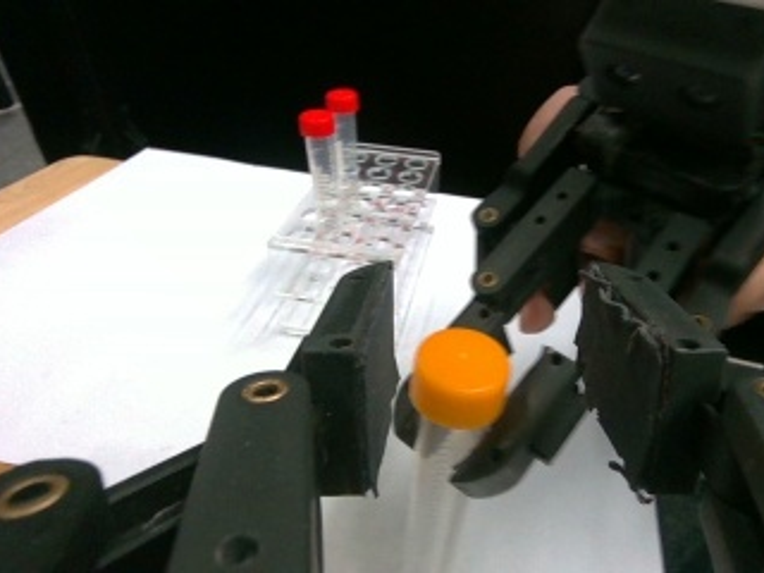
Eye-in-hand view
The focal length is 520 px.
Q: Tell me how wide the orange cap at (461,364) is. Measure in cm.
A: 2.0 centimetres
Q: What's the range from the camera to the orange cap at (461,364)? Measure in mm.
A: 111 millimetres
